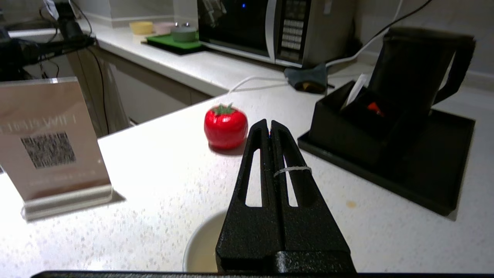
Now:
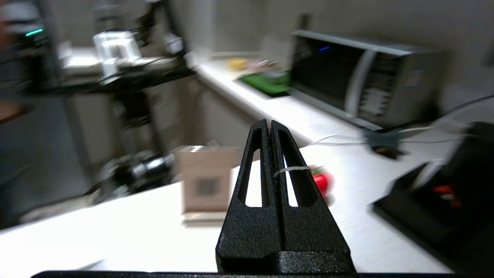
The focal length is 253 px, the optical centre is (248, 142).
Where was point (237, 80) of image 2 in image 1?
[143, 43]
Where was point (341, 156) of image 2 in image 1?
[263, 98]
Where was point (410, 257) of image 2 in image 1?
[346, 188]
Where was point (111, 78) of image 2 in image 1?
out of view
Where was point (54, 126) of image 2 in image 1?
out of view
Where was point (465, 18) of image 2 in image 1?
out of view
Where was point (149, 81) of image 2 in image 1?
[19, 55]
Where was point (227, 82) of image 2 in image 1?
[131, 45]
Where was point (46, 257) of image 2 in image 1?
out of view
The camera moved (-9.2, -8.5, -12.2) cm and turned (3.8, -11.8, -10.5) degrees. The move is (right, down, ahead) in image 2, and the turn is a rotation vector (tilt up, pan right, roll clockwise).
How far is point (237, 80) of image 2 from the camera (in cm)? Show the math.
Same point in image 1: (143, 43)
Lens distortion: small
Corrected for the turn = (143, 43) rotated by (-3.8, 11.8, 10.5) degrees = (218, 55)
Shift in y = 55 - 80 = -25 px
Pixels from centre = 55 - 142 = -87 px
Depth = (focal length * move down - pixels from centre * move ahead) / shift = (253 * (-8.5) - (-87) * (-12.2)) / (-25) = (-2150.5 - 1061.4) / (-25) = -3211.9 / (-25) = 128.5 cm
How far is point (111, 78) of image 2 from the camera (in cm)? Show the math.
Same point in image 1: out of view, so can't triangulate
Estimated depth ≈ 112.3 cm
